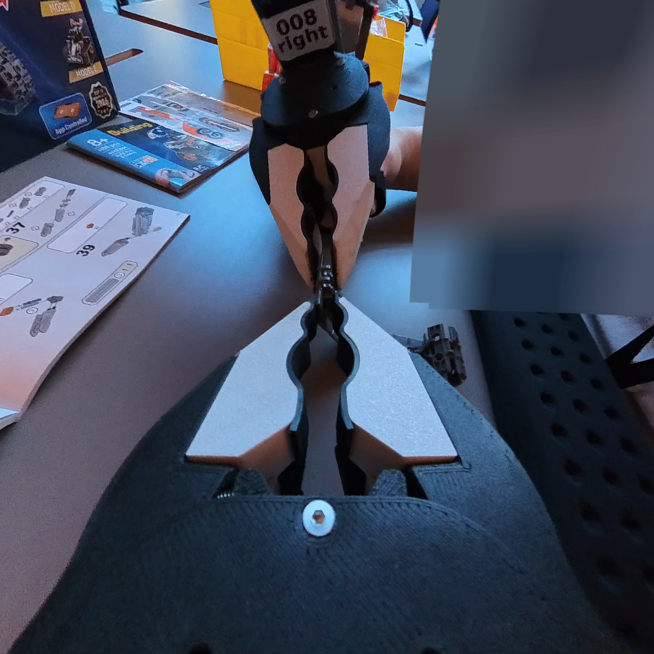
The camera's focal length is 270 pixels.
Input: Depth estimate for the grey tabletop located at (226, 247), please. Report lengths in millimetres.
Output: 234 mm.
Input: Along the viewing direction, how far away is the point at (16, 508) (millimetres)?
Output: 119 mm.
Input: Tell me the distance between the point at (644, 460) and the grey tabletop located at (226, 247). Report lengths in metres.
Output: 0.324 m.
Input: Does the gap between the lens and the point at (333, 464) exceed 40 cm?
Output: No.
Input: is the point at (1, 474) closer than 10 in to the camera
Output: Yes.
